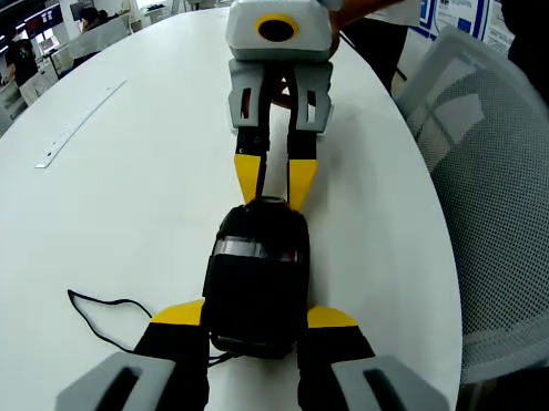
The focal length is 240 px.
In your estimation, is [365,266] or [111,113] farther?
[111,113]

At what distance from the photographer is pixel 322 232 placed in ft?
0.650

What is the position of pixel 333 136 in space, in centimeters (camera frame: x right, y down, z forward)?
(7.3, -8.4, 27.5)

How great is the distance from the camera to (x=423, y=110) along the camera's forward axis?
1.030 feet

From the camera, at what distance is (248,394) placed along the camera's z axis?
12.0 centimetres

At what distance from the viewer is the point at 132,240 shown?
186 mm

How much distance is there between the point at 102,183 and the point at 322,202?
0.826 ft

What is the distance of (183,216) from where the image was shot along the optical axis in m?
0.204

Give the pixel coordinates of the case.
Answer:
(257,260)

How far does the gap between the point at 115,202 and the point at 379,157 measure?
0.994ft

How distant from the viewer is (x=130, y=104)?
1.112ft

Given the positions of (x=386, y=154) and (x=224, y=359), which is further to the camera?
(x=386, y=154)

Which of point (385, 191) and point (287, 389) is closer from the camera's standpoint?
point (287, 389)

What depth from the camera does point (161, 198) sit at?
0.216 meters

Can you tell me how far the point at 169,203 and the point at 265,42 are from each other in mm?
166

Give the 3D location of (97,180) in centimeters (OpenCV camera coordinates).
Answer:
(-22.0, -3.0, 23.1)

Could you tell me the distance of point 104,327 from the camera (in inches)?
5.37

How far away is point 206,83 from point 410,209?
1.232 ft

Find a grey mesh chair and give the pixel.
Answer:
(518, 216)
